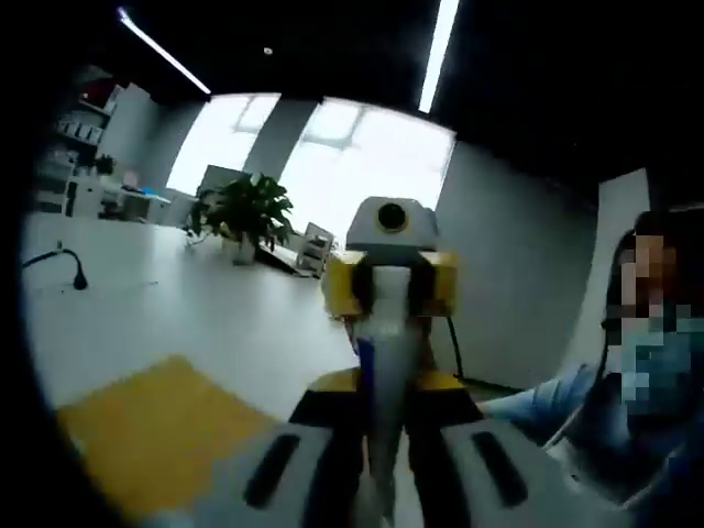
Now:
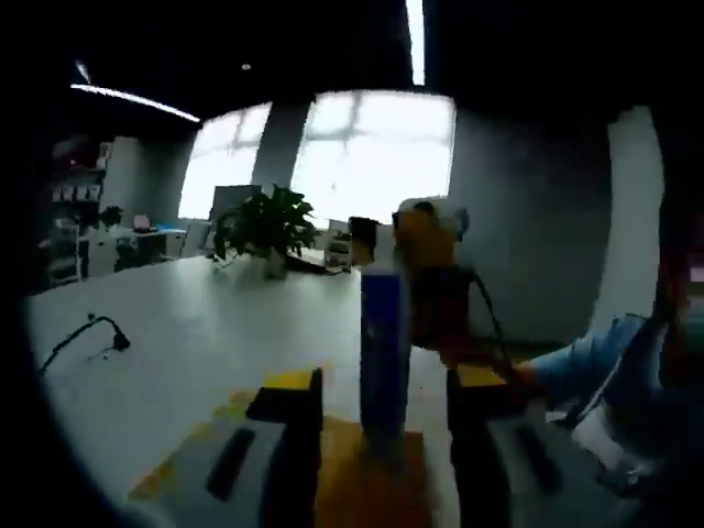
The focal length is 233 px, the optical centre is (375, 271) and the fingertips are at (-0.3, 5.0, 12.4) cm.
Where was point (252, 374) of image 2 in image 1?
[194, 346]
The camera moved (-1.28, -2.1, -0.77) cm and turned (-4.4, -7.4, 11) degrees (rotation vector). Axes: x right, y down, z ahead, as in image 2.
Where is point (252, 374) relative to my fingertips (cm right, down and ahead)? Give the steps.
In image 1: (194, 346)
Lens distortion: too large to triangulate
Depth by eye: about 28.6 cm
Right of the camera: about -18.4 cm
Down from the camera: about 15.3 cm
From the fingertips = (right, down, depth) - fingertips = (-18.4, 15.3, 28.6) - (-0.3, 5.0, 12.4) = (-18.1, 10.3, 16.2) cm
Between the fingers? no
